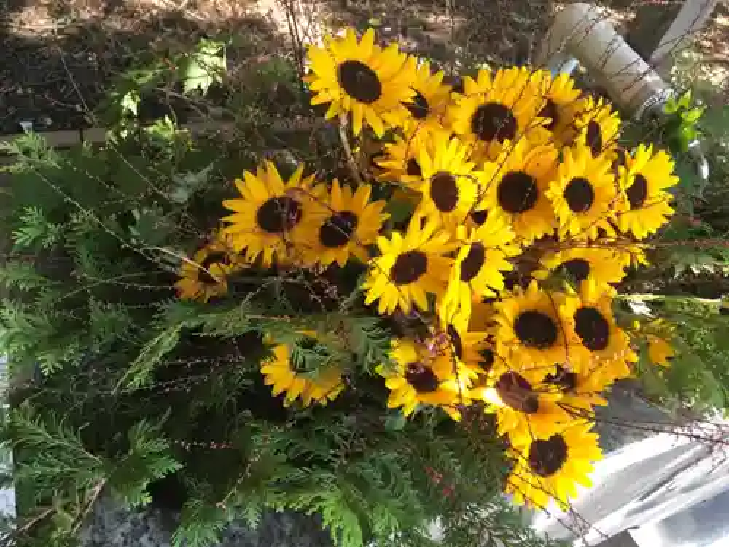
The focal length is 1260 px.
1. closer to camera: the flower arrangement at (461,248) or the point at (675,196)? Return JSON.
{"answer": "flower arrangement at (461,248)"}
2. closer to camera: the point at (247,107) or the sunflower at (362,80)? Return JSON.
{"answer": "sunflower at (362,80)"}
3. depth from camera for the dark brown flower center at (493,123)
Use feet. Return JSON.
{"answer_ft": 4.1}
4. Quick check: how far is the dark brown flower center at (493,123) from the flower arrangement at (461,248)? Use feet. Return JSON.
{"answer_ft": 0.6}
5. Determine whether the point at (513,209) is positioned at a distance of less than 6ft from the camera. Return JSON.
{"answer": true}
